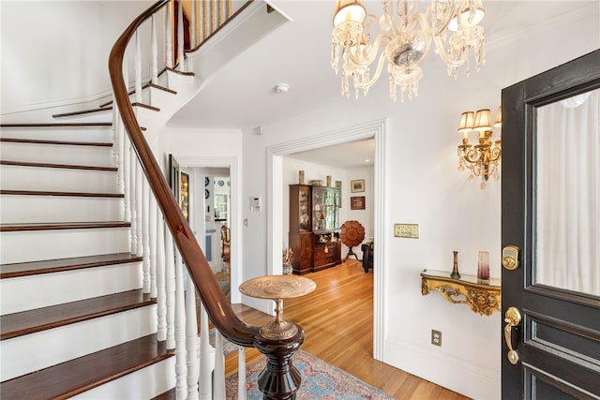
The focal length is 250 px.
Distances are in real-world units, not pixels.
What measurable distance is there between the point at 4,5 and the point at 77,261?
299cm

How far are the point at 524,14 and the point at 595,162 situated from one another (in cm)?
109

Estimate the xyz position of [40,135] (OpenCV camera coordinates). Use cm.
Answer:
(-225, -56, 216)

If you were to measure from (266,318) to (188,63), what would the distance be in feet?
9.73

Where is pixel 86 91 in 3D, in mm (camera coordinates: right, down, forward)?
(-2431, -1240, 2836)

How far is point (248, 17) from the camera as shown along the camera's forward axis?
67.3 inches

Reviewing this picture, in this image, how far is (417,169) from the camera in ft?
6.68

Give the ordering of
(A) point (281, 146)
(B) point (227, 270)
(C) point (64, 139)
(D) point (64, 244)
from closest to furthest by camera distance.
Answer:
(D) point (64, 244) → (C) point (64, 139) → (A) point (281, 146) → (B) point (227, 270)

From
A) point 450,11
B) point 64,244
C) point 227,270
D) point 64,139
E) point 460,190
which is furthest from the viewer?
point 227,270

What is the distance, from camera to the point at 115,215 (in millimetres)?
1745

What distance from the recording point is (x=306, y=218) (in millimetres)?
5434

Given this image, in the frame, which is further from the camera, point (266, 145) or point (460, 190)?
point (266, 145)

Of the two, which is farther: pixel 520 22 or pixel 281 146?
pixel 281 146

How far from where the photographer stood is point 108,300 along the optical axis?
132 centimetres

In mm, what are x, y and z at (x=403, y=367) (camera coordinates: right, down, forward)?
(867, 1404, 2082)

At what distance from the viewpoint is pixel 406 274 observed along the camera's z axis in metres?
2.09

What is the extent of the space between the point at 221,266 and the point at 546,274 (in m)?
5.59

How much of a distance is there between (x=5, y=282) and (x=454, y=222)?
2599 mm

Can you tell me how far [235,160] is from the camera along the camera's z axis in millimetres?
3629

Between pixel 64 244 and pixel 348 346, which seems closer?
pixel 64 244

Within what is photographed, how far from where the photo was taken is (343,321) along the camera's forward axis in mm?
2996

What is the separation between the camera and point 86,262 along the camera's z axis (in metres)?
1.35

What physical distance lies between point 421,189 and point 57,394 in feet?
7.53
